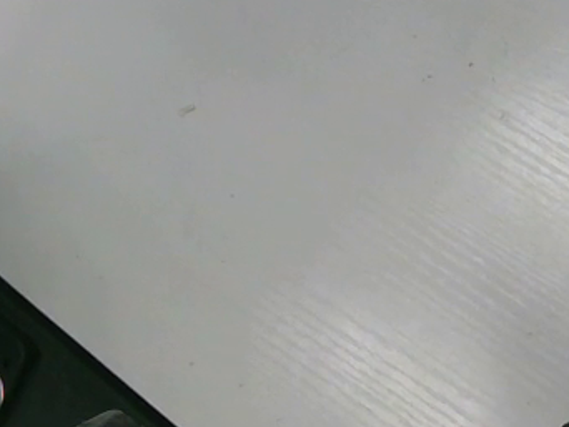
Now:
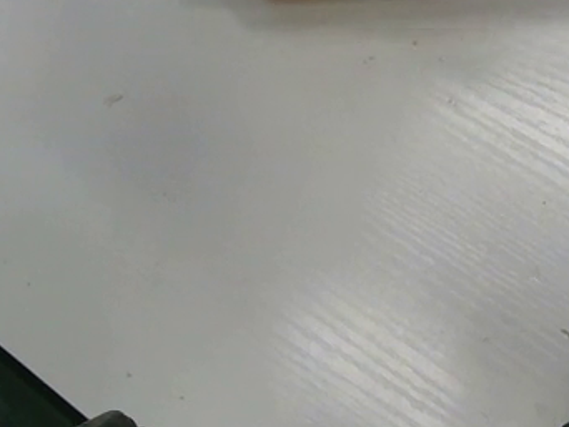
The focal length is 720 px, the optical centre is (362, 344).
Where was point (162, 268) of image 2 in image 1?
[226, 264]
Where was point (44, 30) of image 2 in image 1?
[124, 46]
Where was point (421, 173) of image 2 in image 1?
[473, 181]
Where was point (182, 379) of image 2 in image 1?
[241, 368]
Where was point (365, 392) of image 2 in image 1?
[415, 382]
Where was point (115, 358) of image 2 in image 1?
[178, 347]
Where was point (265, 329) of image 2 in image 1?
[322, 322]
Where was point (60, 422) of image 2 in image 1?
[123, 407]
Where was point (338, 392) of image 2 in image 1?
[390, 381]
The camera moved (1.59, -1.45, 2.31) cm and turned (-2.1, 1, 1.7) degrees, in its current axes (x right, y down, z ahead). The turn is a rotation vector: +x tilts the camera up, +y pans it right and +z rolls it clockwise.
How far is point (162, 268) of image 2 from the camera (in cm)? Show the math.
Match in image 1: (226, 264)
Lens distortion: small
With the camera's turn undone = (226, 264) rotated by (2.1, -1, -1.7) degrees = (210, 241)
Disparity in x = 210 - 162 = 48 px
Pixels from centre = 210 - 362 = -152 px
Depth = (focal length * move right - pixels from centre * move ahead) / disparity = (720 * 1.59 - (-152) * 2.31) / 48 = (1144.8 - (-351.12)) / 48 = 1495.92 / 48 = 31.2 cm
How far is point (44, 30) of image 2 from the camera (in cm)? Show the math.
Match in image 1: (124, 46)
Lens distortion: small
With the camera's turn undone = (124, 46) rotated by (2.1, -1, -1.7) degrees = (97, 20)
Disparity in x = 97 - 44 = 53 px
Pixels from centre = 97 - 362 = -265 px
Depth = (focal length * move right - pixels from centre * move ahead) / disparity = (720 * 1.59 - (-265) * 2.31) / 53 = (1144.8 - (-612.15)) / 53 = 1756.95 / 53 = 33.1 cm
